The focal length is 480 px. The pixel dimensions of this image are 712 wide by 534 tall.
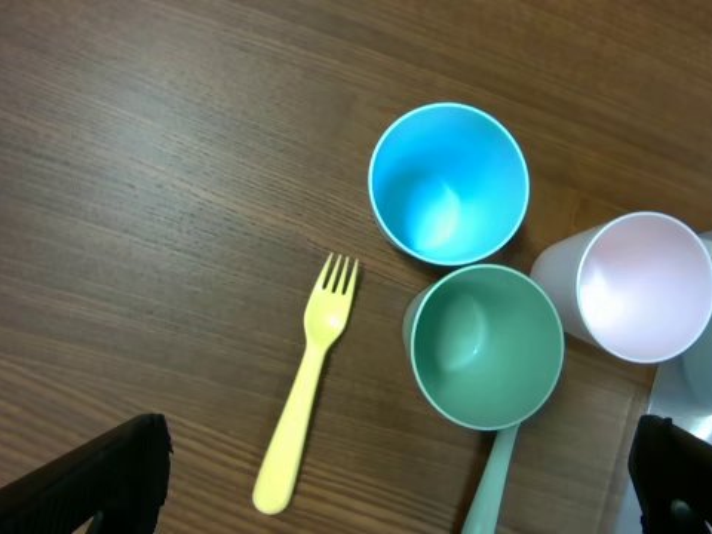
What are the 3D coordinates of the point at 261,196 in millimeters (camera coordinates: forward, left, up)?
(303, 57, 43)

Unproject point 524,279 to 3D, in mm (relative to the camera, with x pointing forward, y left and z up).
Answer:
(221, -80, -6)

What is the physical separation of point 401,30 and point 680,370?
0.286m

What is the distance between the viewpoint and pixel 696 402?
0.875ft

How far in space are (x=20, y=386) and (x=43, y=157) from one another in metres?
0.132

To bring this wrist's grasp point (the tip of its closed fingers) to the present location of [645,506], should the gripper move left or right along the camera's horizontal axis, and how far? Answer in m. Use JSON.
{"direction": "right", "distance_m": 0.046}

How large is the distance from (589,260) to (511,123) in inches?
4.15

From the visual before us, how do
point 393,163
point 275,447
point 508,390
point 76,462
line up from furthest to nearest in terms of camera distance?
point 275,447
point 393,163
point 508,390
point 76,462

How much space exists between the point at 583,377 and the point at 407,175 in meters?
0.178

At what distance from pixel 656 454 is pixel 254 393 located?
0.817 feet

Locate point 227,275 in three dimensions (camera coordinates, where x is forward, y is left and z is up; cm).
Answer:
(30.0, 7.7, -0.5)

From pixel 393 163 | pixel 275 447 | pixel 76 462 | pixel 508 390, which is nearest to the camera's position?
pixel 76 462

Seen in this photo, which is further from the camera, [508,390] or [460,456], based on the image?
[460,456]

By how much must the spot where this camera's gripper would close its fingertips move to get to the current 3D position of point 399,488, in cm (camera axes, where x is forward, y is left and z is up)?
(20.6, -1.9, -10.6)

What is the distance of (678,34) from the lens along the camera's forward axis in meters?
0.322

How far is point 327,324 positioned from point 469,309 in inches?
3.54

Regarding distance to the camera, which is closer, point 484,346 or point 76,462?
point 76,462

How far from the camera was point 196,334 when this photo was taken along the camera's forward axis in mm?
298

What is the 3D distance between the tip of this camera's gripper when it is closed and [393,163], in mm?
195

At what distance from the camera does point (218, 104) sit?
0.304m

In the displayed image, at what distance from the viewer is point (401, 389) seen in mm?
303

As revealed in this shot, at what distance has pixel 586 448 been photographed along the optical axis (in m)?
0.308

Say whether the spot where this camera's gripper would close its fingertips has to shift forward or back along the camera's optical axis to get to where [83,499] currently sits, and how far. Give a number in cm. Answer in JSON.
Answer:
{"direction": "back", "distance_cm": 2.0}

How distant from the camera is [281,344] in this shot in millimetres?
300

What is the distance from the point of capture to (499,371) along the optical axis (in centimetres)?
27.1

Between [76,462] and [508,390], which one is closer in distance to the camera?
[76,462]

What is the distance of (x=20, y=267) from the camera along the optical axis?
294 millimetres
